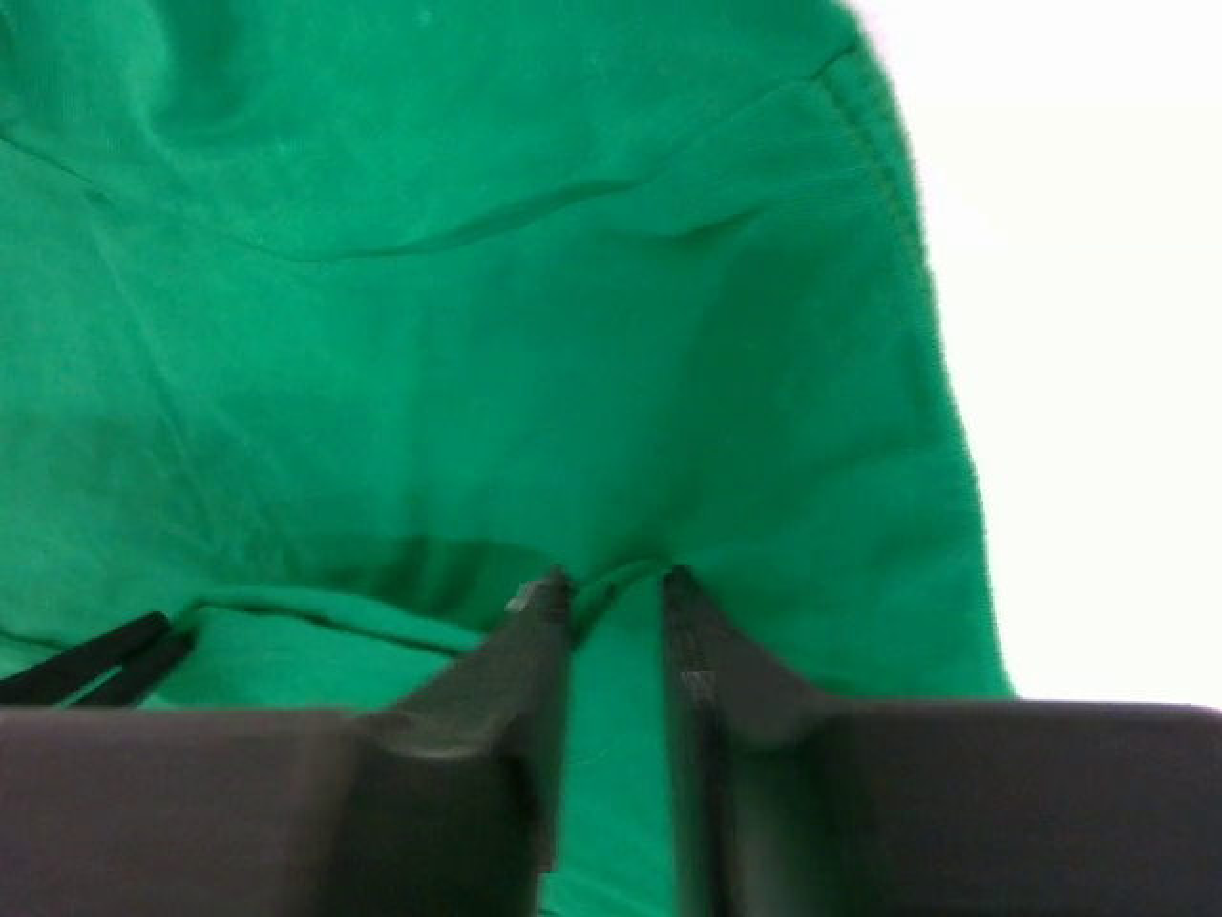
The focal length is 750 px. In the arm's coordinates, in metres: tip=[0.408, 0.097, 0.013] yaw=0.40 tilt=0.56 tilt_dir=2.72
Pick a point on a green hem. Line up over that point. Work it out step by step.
Green hem: at (611, 579)
Where the gripper would land: (647, 532)
Offset right in the image ≈ -0.009 m
Offset up in the image ≈ -0.014 m
Image right, in the arm's axes = (cos(yaw), sin(yaw)) = (cos(0.40), sin(0.40)) = (0.921, 0.389)
Image up, in the arm's axes = (-sin(yaw), cos(yaw)) = (-0.389, 0.921)
Move = offset right * image right + offset up * image up = -0.009 * (0.921, 0.389) + (-0.014) * (-0.389, 0.921) = (-0.003, -0.016) m
Target = tip + move = (0.408, 0.097) + (-0.003, -0.016) = (0.405, 0.081) m
Distance to move = sqrt((-0.003)^2 + (-0.016)^2) = 0.016 m
Lined up before moving (within 0.02 m)? 0.016 < 0.02, so yes
